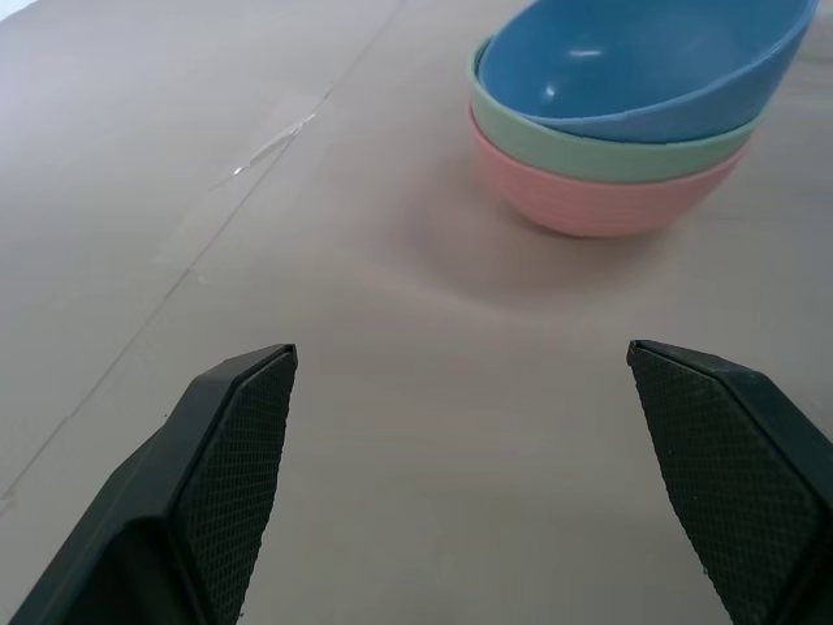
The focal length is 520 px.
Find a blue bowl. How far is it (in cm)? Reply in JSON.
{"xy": [568, 59], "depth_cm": 28.9}
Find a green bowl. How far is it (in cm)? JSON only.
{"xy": [544, 149], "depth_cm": 21.5}
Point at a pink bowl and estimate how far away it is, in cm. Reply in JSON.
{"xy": [574, 207], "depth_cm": 23.3}
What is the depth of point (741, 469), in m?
0.07
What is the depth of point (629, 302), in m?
0.24
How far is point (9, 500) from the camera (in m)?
0.21
